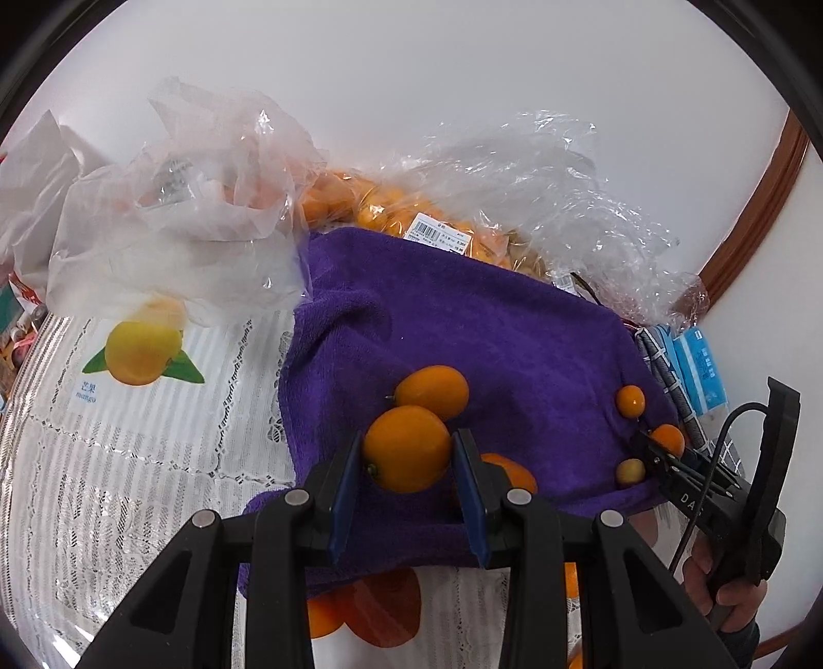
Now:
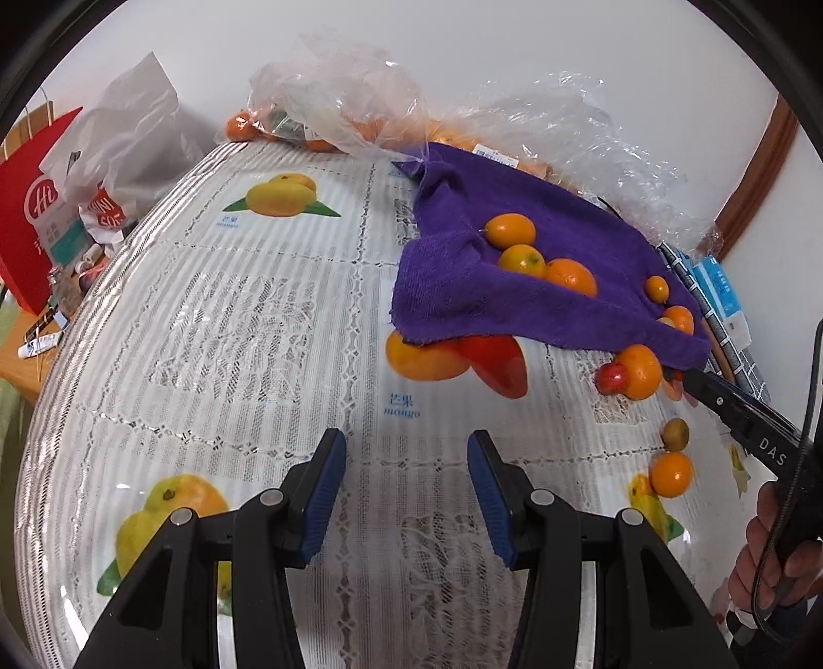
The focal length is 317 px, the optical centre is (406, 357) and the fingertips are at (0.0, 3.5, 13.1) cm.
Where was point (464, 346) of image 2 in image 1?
[339, 599]
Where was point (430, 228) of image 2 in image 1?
[297, 434]
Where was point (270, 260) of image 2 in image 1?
[124, 467]
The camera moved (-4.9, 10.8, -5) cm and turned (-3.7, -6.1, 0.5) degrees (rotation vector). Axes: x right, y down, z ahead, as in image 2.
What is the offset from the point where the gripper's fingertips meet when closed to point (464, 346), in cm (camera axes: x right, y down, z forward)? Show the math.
Same point in image 1: (339, 599)
Lens distortion: too large to triangulate
Depth by eye ≈ 17.1 cm
Right of the camera = (x − centre x) × depth / focal length = (464 − 406) × 17.1 / 317 = 3.1 cm
Down from the camera = (y − centre y) × depth / focal length = (346 − 357) × 17.1 / 317 = -0.6 cm
From the fingertips = (right, down, depth) − fingertips = (3.1, -0.6, 17.1) − (0.0, 3.5, 13.1) = (3.1, -4.1, 4.0) cm
Between the fingers? no
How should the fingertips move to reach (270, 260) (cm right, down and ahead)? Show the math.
Same point in image 1: (124, 467)
Lens distortion: too large to triangulate
Depth by eye ≈ 17.2 cm
Right of the camera ≈ -8.2 cm
Down from the camera ≈ -5.9 cm
From the fingertips = (right, down, depth) − fingertips = (-8.2, -5.9, 17.2) − (0.0, 3.5, 13.1) = (-8.2, -9.4, 4.1) cm
Between the fingers? no
